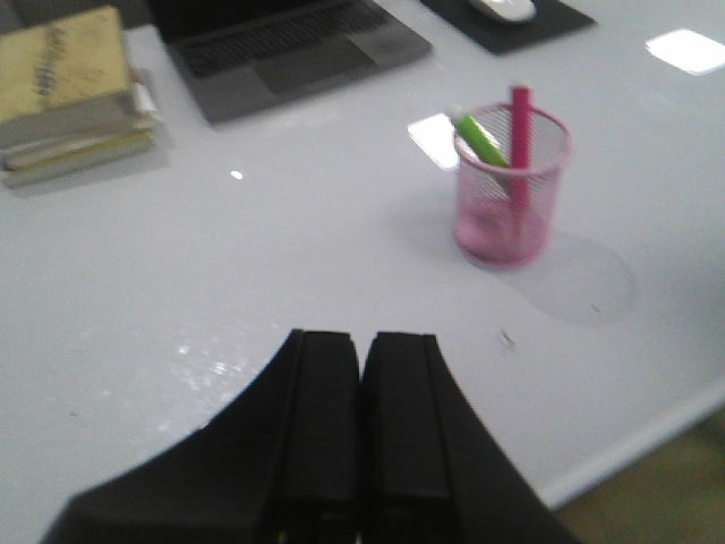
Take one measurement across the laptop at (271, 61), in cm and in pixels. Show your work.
True span ≈ 30.2 cm
Opposite edges: (173, 61), (409, 61)
Span in pixels = 409 - 173 = 236 px
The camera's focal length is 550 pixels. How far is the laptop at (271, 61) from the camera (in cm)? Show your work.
Depth = focal length * true span / span in pixels = 550 * 30.2 / 236 = 70.4 cm
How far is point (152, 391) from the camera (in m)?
0.40
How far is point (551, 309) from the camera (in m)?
0.43
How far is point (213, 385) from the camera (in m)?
0.40
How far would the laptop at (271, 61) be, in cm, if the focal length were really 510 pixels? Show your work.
Depth = focal length * true span / span in pixels = 510 * 30.2 / 236 = 65.3 cm
